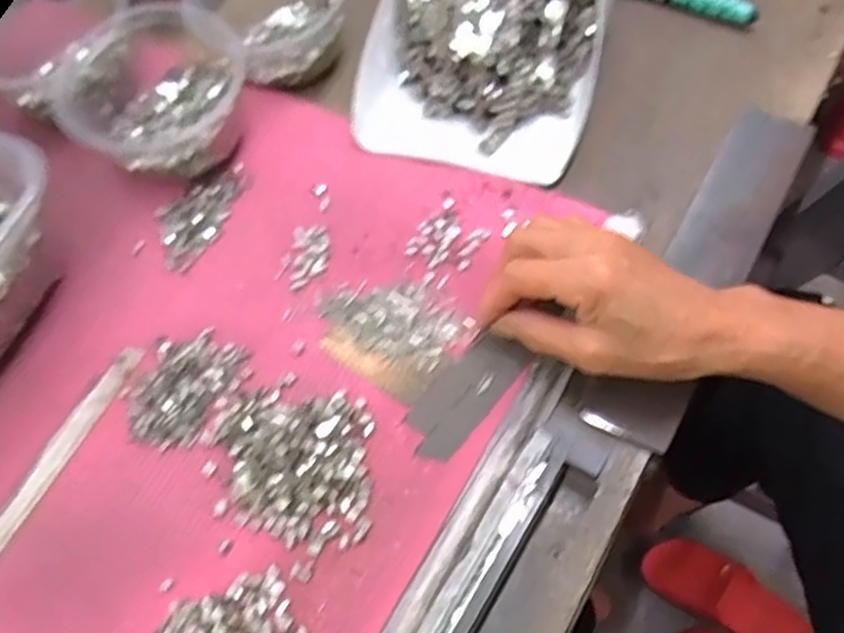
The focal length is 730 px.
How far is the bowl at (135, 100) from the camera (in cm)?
48.2
